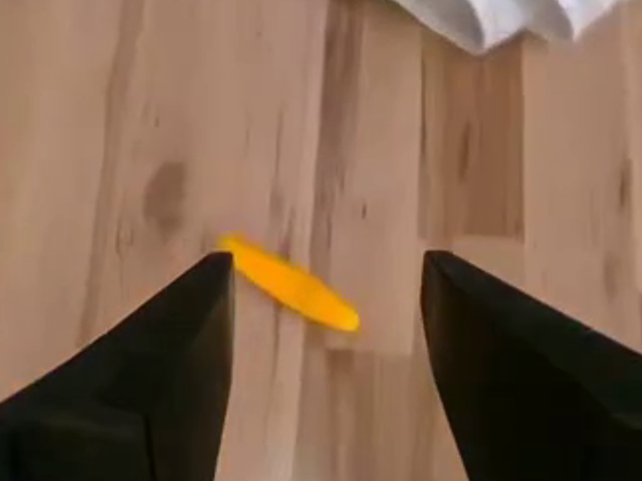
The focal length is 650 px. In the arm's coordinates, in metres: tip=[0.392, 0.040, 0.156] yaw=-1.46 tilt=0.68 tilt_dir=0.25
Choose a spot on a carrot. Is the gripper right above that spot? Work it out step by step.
Carrot: at (293, 289)
Spot straight below the gripper: (346, 332)
Error right in the picture ≈ -0.020 m
Error up in the picture ≈ 0.017 m
Picture right, in the arm's axes = (cos(yaw), sin(yaw)) = (cos(-1.46), sin(-1.46)) = (0.111, -0.994)
Picture up, in the arm's axes = (-sin(yaw), cos(yaw)) = (0.994, 0.111)
Move = error right · picture right + error up · picture up = -0.020 · (0.111, -0.994) + 0.017 · (0.994, 0.111) = (0.015, 0.022) m
Goal = tip + move = (0.392, 0.040) + (0.015, 0.022) = (0.407, 0.062) m
Distance to move = √(0.015² + 0.022²) = 0.027 m
Lined up (within 0.02 m)? 0.027 ≥ 0.02, so no
